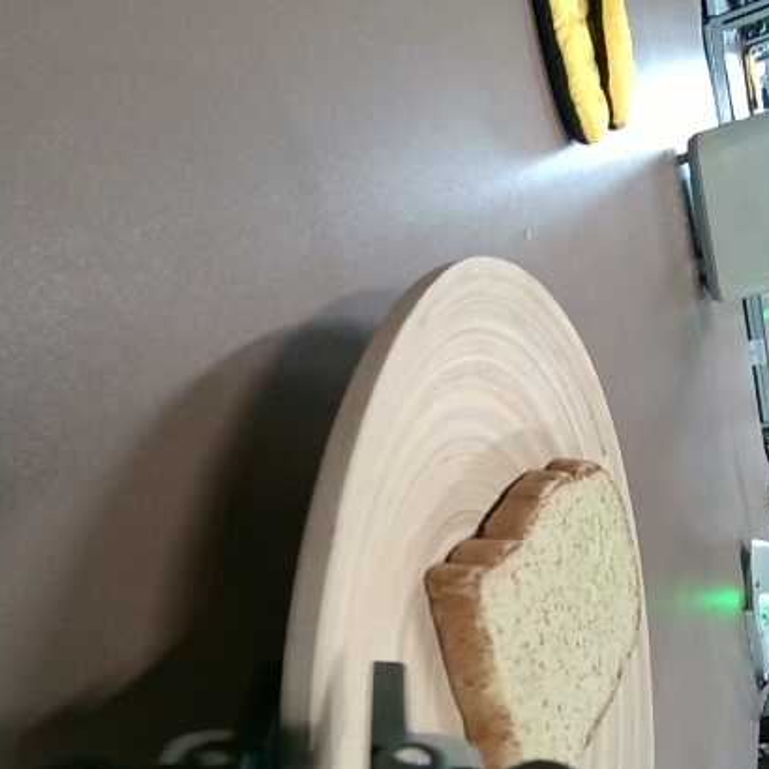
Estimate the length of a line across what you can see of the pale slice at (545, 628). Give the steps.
Physical size ~ 11.1 cm
Endpoints: (512, 486), (577, 760)
Apparent size = sqrt((577 - 512)**2 + (760 - 486)**2) = 282 px
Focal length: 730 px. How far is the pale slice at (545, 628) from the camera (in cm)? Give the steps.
Depth = focal length * physical size / apparent size = 730 * 11.1 / 282 = 28.7 cm
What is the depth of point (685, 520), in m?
0.754
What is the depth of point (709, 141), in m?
1.008
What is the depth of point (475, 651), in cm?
23.7
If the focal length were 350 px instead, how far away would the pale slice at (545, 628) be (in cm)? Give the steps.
Depth = focal length * physical size / apparent size = 350 * 11.1 / 282 = 13.8 cm
